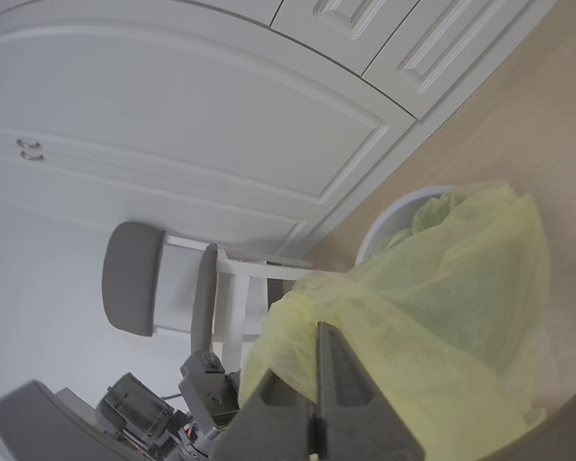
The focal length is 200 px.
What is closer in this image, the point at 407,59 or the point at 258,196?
the point at 407,59

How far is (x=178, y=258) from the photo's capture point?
954 mm

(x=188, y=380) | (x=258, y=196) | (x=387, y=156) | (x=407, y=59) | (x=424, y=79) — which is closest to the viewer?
(x=188, y=380)

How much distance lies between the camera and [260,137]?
1.377 feet

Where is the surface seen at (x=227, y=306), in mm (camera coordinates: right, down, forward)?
(-120, 148, 388)

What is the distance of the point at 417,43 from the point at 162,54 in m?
0.45

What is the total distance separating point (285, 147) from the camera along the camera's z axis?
44.5cm

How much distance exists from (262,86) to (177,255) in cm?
88.9

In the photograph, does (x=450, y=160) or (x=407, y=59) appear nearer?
(x=407, y=59)

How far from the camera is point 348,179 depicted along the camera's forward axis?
1.772 ft

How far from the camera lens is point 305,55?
0.907 ft

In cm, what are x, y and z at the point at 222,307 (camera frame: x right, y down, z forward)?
(-13.2, 15.2, 39.0)

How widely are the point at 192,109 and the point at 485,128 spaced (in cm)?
61.1

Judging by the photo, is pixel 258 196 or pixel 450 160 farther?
pixel 258 196

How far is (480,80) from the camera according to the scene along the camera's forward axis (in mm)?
267

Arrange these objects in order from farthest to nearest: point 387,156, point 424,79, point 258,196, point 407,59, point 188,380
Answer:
point 258,196 > point 387,156 > point 424,79 > point 407,59 > point 188,380

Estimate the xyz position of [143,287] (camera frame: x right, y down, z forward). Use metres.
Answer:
(-0.496, 0.196, 0.614)

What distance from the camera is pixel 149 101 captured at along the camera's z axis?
1.052 ft

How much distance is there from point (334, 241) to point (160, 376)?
3.054 feet

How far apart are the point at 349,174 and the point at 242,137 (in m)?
0.29

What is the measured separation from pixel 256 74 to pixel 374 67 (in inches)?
8.44

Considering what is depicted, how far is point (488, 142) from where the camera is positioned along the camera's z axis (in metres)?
0.28

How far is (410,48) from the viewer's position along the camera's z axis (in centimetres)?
24.5
